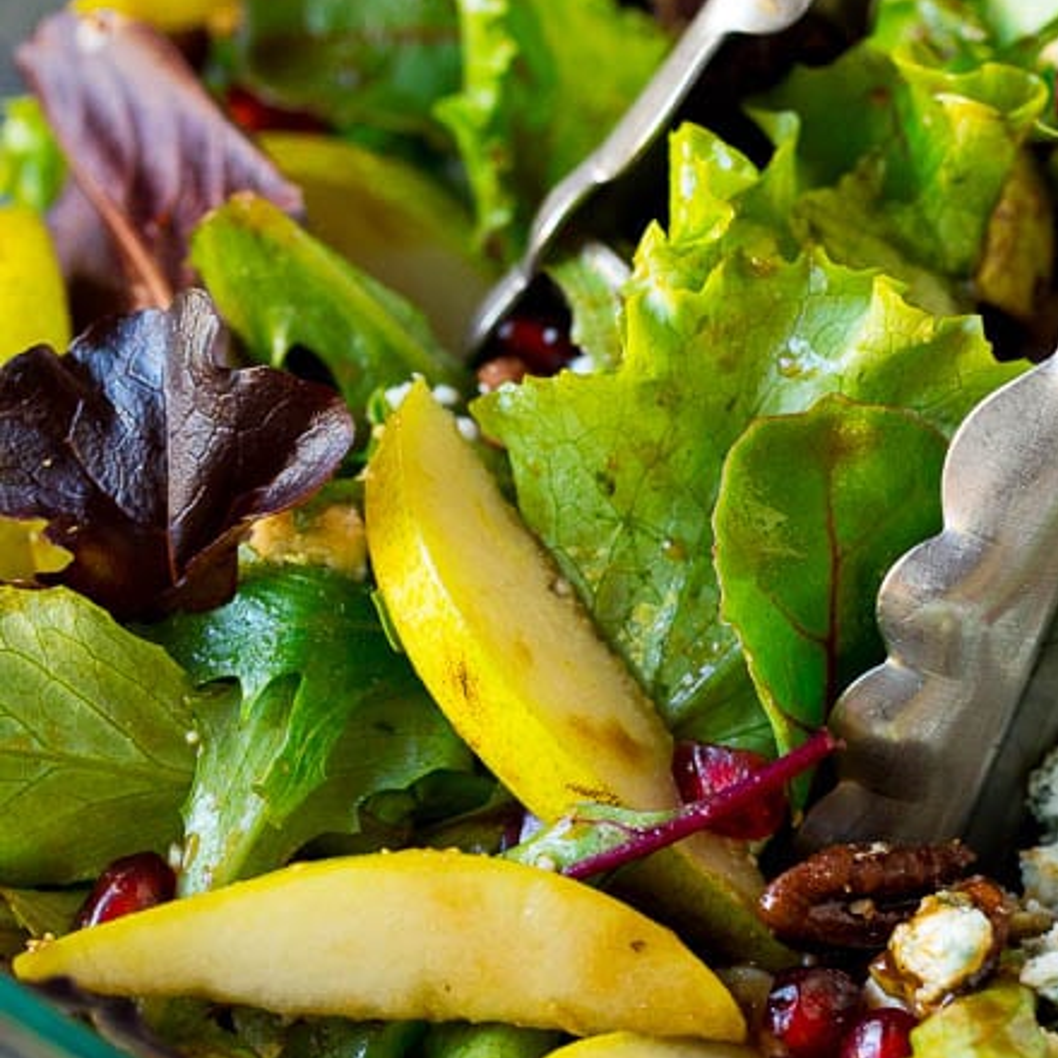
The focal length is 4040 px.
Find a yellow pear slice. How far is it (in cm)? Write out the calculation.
Location: (501, 626)
Edges: (383, 429), (619, 806)
Apparent span = √((619 − 383)² + (806 − 429)²) = 445 px
Actual span ≈ 4.7 cm
Distance = focal length × actual span / apparent span = 4040 × 4.7 / 445 = 42.7 cm
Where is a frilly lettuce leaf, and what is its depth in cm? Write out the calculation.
Location: (698, 405)
Edges: (604, 636), (789, 150)
Apparent span = √((789 − 604)² + (636 − 150)²) = 520 px
Actual span ≈ 5.7 cm
Distance = focal length × actual span / apparent span = 4040 × 5.7 / 520 = 44.3 cm
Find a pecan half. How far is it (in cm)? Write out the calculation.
Location: (859, 890)
Edges: (763, 919), (975, 857)
Apparent span = √((975 − 763)² + (919 − 857)²) = 221 px
Actual span ≈ 2.3 cm
Distance = focal length × actual span / apparent span = 4040 × 2.3 / 221 = 42.0 cm
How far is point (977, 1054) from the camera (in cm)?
38.9
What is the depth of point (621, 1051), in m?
0.401
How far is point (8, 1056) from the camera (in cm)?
38.9
